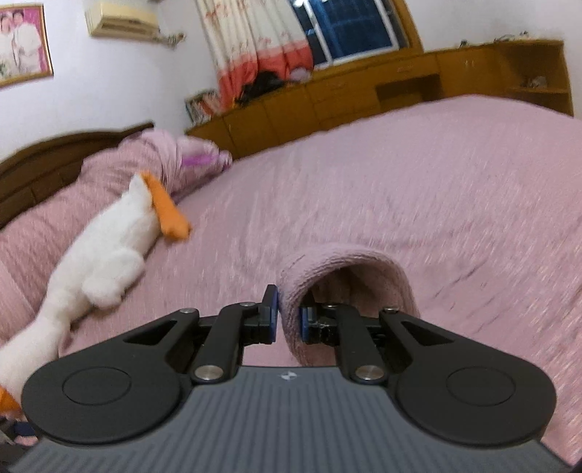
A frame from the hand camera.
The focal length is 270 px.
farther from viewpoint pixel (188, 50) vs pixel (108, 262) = pixel (188, 50)
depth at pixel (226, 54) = 2.16 meters
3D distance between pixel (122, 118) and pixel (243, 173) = 1.21 meters
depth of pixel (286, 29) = 2.08 meters
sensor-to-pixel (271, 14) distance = 1.97 meters
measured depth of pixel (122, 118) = 1.58 meters
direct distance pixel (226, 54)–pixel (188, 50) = 0.56 meters
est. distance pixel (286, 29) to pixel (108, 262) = 2.53 meters
